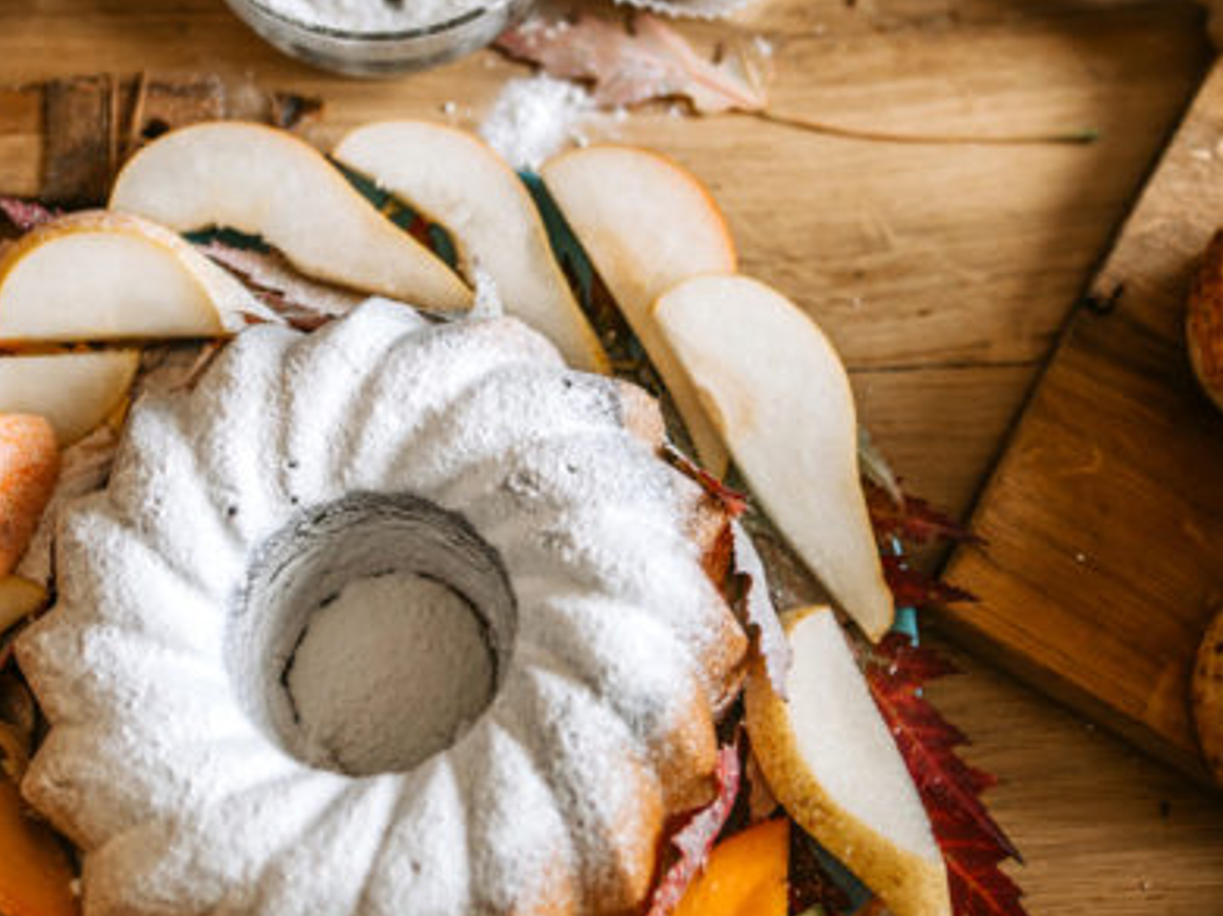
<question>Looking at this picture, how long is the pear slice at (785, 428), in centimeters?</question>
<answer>Around 11.7 centimeters long.</answer>
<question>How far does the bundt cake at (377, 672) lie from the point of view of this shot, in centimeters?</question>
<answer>It's about 55.7 centimeters away.</answer>
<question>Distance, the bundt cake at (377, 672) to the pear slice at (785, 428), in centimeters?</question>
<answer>I get 14.1 centimeters.</answer>
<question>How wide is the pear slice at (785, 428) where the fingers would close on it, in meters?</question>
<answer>Something like 0.040 meters.</answer>
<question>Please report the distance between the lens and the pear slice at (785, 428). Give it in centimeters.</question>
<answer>The pear slice at (785, 428) sits about 60.0 centimeters away.</answer>
